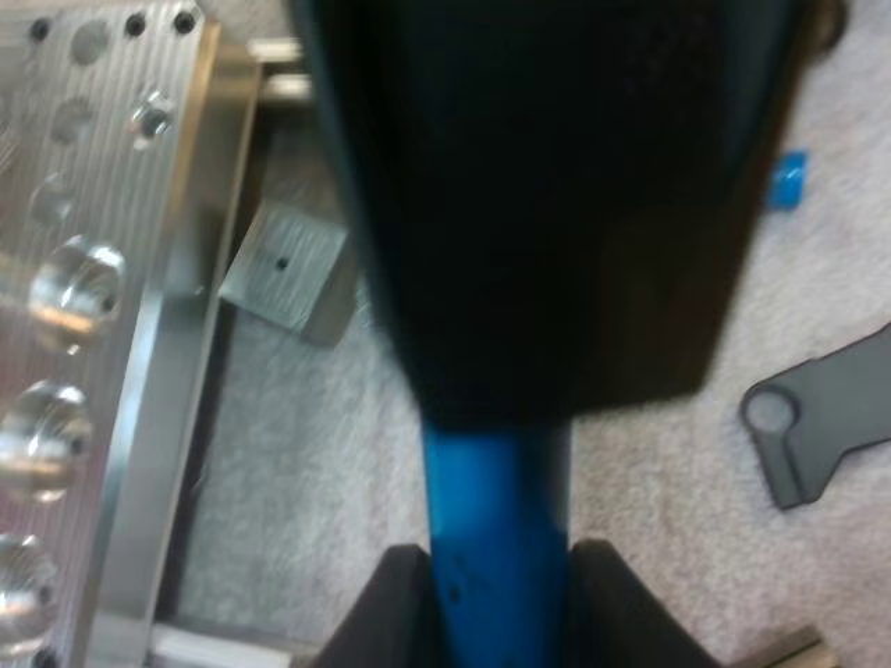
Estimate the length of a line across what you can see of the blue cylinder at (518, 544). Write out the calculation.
Real span: about 1.4 cm
Opposite edges: (430, 544), (567, 544)
Apparent span = 567 - 430 = 137 px
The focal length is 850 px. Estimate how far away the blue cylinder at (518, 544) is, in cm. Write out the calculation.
Distance from the camera = focal length * real span / apparent span = 850 * 1.4 / 137 = 8.7 cm
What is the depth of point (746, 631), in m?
0.27
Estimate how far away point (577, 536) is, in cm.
28.7
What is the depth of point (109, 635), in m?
0.29
